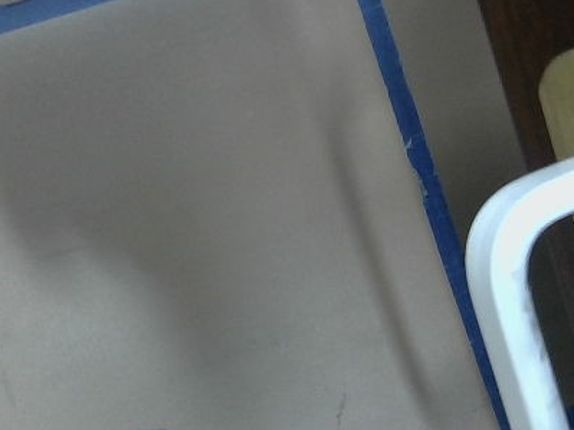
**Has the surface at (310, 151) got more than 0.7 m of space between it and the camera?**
no

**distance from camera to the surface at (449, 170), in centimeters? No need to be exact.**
28 cm

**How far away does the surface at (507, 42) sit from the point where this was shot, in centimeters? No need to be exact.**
18 cm

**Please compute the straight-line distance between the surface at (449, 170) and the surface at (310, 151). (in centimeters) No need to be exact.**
6 cm

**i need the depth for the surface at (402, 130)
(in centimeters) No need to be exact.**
28 cm

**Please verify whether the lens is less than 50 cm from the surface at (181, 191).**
yes

